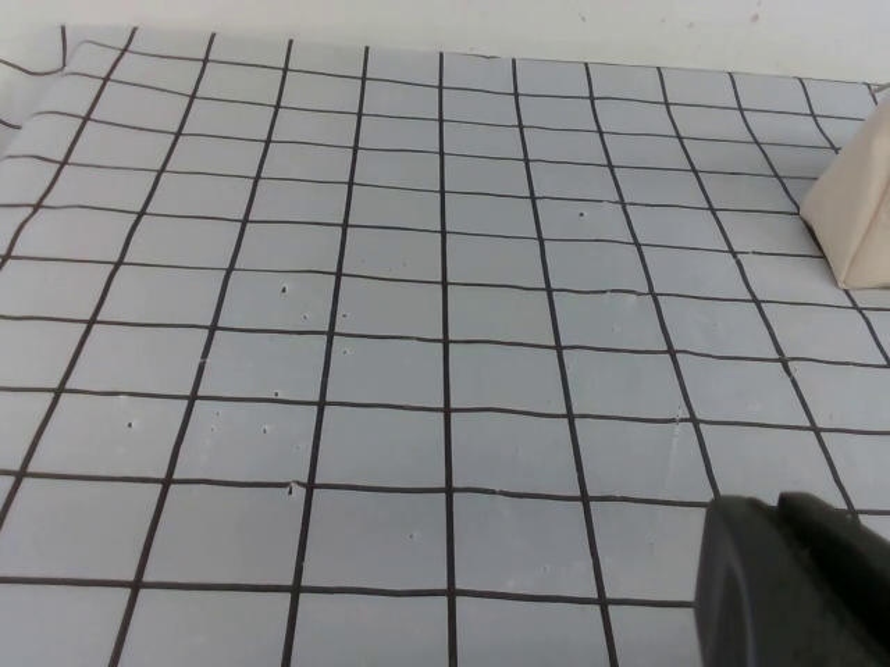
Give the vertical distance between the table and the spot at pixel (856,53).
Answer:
2.4 centimeters
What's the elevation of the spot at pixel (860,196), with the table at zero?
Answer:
4.5 centimeters
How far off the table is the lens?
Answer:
23.4 centimeters
